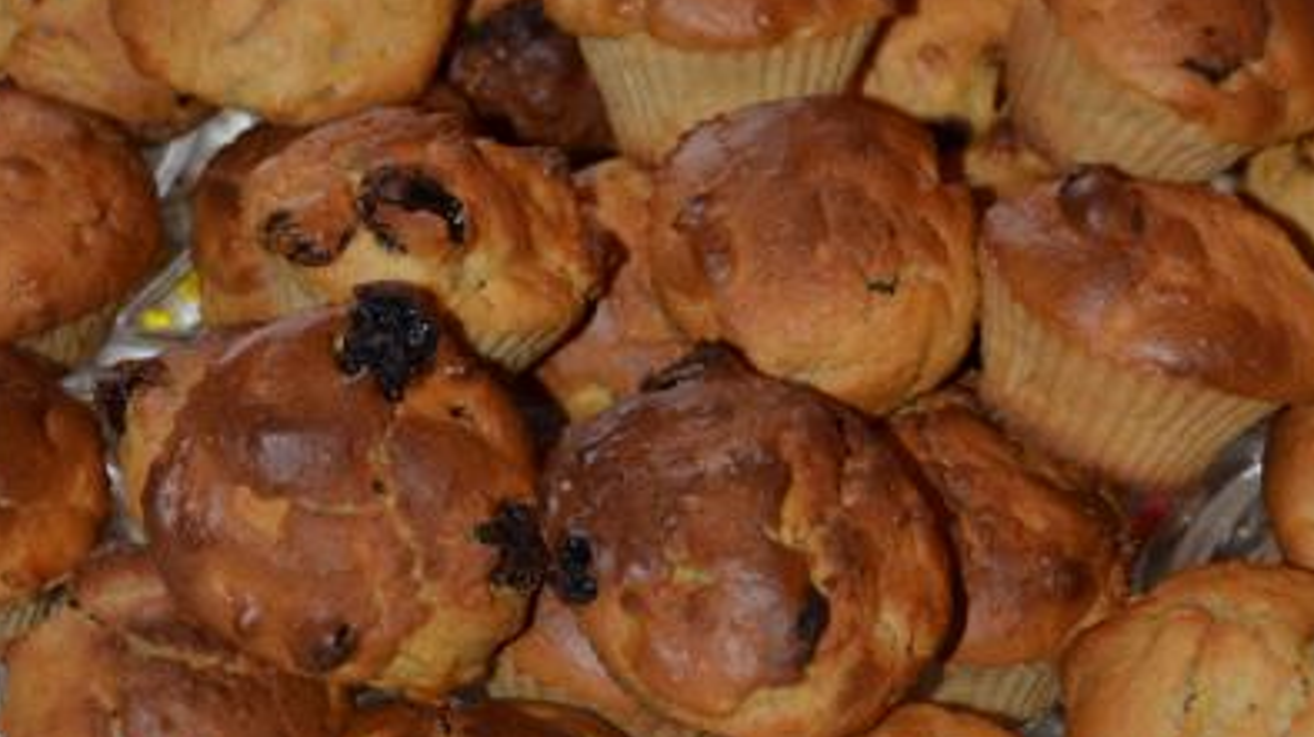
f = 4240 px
[request] Tell me which of the spot at column 185, row 548 and the spot at column 915, row 15 is more distant from the lens. Answer in a sentence.
[reply] That's the spot at column 915, row 15.
[request] Estimate the camera's range to the spot at column 938, row 628. Use cm. Answer in a sentence.
[reply] The camera is 46.5 centimetres from the spot at column 938, row 628.
[request] What depth would a depth sensor at the camera report for the paper baking cup seen at column 1102, row 401 in cm? Tell me briefly.
[reply] Around 48.9 centimetres.
[request] Tell me how far into the scene the spot at column 415, row 175 sits, measured from the camera. Use cm. Answer in a sentence.
[reply] That's 48.4 centimetres.
